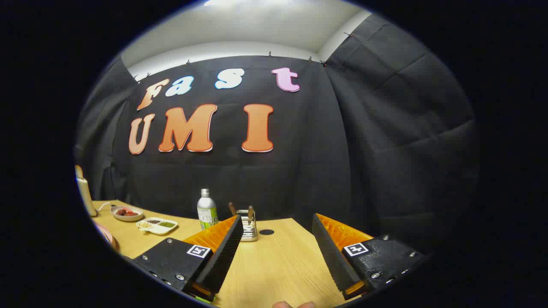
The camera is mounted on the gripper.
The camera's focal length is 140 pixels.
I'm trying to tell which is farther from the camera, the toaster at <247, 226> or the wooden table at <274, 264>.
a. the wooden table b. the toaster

b

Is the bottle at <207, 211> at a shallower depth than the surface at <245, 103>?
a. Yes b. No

a

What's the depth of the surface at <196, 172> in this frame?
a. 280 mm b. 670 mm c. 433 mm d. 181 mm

b

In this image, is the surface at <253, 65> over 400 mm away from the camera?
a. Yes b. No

a

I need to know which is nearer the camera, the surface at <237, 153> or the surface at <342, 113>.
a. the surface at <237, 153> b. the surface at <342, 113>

a

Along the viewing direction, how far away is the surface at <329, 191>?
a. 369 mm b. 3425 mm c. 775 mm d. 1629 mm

c

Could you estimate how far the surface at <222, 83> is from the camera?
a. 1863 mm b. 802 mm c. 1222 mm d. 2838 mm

b

